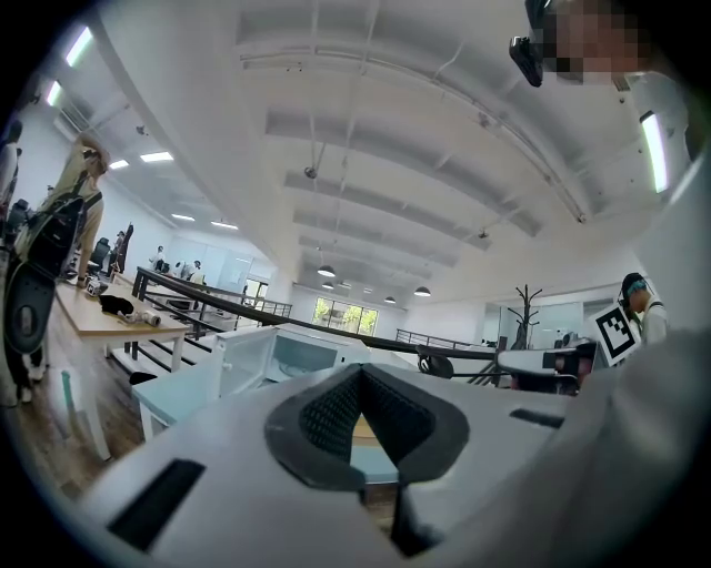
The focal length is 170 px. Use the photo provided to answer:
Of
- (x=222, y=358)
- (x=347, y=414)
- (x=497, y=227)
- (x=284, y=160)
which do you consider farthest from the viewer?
(x=497, y=227)

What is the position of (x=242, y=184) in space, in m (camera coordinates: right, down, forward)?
(-1.775, -1.547, 2.102)

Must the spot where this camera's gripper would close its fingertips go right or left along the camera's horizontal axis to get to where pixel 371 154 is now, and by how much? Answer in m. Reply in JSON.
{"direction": "right", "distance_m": 0.217}

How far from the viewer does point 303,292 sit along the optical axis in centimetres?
576.0

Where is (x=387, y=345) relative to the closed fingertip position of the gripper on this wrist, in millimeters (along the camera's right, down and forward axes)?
(224, 420, 1110)

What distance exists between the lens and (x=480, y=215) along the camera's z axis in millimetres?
2998

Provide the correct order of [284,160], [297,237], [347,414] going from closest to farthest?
[347,414], [284,160], [297,237]

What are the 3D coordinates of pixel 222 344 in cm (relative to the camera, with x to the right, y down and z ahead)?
(-32.7, 15.0, 33.3)

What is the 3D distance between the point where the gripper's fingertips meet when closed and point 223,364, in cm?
42.4

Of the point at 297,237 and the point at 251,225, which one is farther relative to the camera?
the point at 297,237

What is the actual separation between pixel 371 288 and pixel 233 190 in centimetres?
507.6

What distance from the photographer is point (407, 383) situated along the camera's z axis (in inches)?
3.08

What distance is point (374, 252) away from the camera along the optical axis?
17.366ft

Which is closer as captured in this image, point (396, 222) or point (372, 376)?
point (372, 376)

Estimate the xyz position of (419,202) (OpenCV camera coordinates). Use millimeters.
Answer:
(1334, -1728, 3246)

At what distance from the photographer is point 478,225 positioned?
3.31m

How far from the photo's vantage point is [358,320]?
573.3cm

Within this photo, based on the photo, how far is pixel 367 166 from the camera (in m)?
2.65

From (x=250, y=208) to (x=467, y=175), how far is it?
148.79 inches

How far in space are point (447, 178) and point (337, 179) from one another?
6.808 ft

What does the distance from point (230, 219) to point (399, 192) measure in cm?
311.3

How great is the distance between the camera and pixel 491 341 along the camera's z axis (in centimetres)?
422.0

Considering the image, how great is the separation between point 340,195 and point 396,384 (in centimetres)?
384.9

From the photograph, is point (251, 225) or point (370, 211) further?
point (370, 211)

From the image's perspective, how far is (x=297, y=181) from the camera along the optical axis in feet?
10.53

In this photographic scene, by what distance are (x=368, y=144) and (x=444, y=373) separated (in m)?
2.92

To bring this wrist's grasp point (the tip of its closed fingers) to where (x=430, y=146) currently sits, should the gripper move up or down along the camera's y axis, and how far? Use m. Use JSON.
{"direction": "up", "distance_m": 2.066}
